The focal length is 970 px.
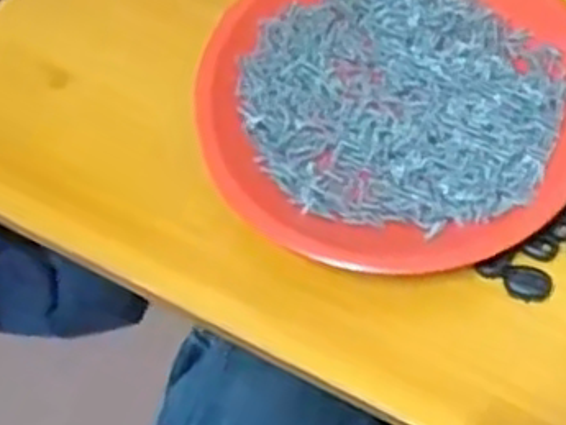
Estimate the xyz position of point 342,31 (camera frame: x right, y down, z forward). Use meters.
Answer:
(0.031, -0.096, 0.507)

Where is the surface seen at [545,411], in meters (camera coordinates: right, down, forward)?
(0.112, 0.084, 0.413)

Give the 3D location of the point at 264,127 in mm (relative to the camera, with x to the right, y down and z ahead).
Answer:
(-8, -43, 483)

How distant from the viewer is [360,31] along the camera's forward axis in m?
0.50

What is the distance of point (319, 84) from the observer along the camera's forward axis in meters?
0.49

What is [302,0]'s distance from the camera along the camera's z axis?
51.2cm

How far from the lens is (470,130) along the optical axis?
0.47 m

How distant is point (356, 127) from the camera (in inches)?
18.92

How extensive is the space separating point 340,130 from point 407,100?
0.04m

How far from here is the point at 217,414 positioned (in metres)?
0.50

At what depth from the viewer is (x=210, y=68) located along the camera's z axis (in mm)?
490

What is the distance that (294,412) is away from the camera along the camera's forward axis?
48.5 cm

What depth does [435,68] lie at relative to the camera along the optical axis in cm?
48.7

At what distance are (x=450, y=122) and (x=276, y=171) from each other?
0.290 ft
